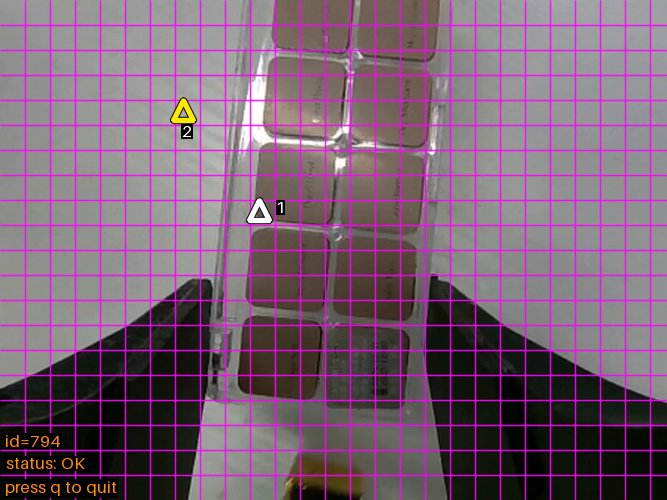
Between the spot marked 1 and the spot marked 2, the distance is 0.077 m.
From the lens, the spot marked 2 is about 0.197 m away.
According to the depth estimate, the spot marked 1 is 0.139 m from the camera.
